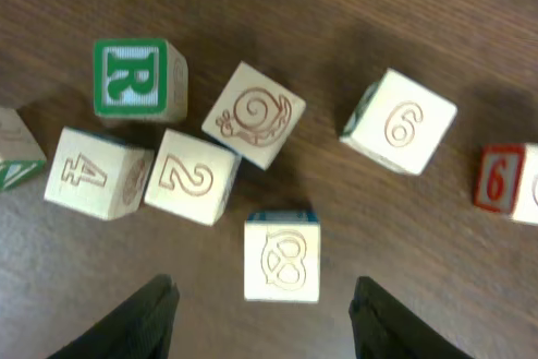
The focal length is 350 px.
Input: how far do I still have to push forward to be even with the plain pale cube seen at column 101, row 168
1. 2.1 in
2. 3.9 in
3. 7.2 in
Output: 1
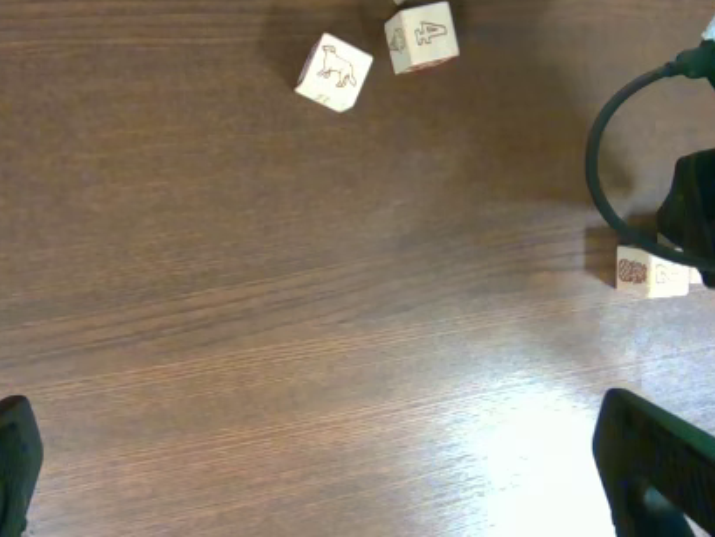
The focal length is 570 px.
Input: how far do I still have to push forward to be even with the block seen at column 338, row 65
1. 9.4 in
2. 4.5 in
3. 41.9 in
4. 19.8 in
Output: 1
